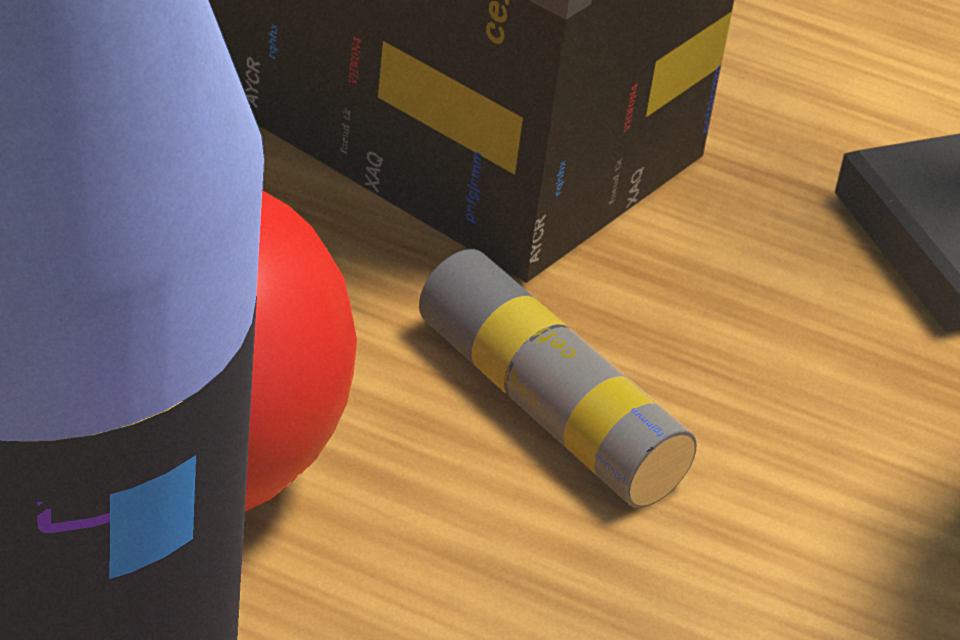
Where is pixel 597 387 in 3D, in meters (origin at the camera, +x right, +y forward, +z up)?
(0.023, 0.466, -0.013)

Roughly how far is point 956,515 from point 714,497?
48 millimetres

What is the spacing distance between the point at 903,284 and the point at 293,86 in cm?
14.1

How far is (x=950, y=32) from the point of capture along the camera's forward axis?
611 millimetres

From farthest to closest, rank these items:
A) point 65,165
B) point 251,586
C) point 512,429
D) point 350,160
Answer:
1. point 350,160
2. point 512,429
3. point 251,586
4. point 65,165

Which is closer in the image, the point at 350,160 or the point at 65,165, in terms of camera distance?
the point at 65,165

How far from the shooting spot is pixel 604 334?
507 millimetres

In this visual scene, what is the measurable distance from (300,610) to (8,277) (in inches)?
6.56

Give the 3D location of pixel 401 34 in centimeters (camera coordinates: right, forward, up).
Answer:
(-1.6, 50.5, 5.9)

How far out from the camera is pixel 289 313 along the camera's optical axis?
421 millimetres

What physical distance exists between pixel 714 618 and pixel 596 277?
0.326 feet

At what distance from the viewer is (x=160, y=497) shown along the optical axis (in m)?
0.316

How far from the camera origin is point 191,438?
1.031ft

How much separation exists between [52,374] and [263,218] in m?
0.139

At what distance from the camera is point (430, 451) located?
18.67 inches

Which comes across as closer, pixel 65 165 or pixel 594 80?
pixel 65 165

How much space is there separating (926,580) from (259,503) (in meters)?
0.128

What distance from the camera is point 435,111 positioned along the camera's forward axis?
1.671ft

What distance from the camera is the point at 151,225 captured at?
28.9cm

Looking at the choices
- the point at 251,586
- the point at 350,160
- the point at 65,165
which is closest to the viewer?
the point at 65,165

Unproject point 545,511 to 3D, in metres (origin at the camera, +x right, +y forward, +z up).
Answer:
(0.013, 0.465, -0.037)

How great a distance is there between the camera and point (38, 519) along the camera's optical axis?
1.013 ft

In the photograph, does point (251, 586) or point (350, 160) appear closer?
point (251, 586)
